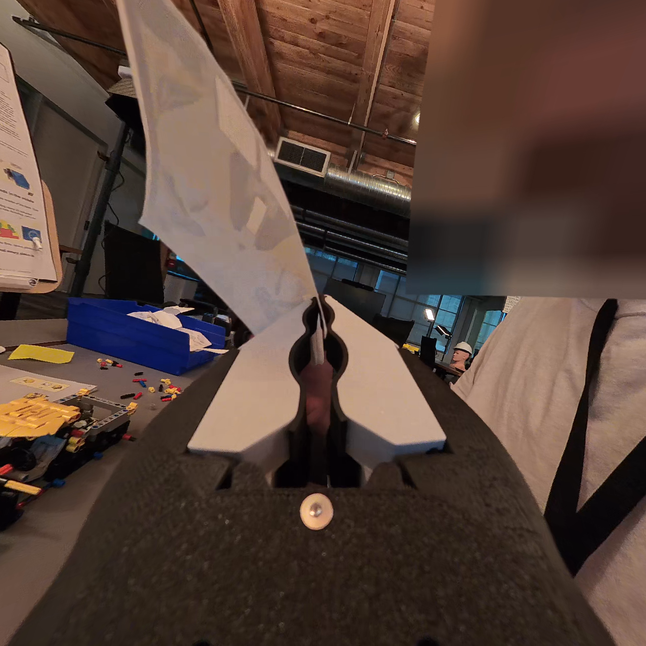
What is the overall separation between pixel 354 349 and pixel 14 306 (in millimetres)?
2842

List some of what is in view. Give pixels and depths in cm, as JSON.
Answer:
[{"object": "propped instruction board", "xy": [21, 209], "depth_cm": 47.9}, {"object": "booklet", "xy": [35, 381], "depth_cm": 41.7}, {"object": "blue bin", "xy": [140, 335], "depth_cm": 59.4}]

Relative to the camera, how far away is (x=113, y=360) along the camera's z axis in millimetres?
590

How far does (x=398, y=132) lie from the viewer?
11.556 feet

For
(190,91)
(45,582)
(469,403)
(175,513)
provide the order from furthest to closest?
1. (469,403)
2. (45,582)
3. (190,91)
4. (175,513)

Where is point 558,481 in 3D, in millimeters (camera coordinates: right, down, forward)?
(172, 116, 198)

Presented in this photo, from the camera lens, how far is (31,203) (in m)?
0.495

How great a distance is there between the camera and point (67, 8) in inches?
123.40

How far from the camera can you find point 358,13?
2.318 metres

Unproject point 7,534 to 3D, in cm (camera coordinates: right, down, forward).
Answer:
(-24.2, 16.2, 20.8)

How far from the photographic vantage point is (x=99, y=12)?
3.057 metres

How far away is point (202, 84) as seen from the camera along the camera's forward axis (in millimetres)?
88

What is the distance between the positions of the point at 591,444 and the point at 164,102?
31.2cm

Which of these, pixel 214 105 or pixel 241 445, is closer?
pixel 241 445

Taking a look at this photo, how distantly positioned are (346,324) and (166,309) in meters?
0.811

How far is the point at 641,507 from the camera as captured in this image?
16.0 cm

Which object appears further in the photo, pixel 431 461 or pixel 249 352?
pixel 249 352
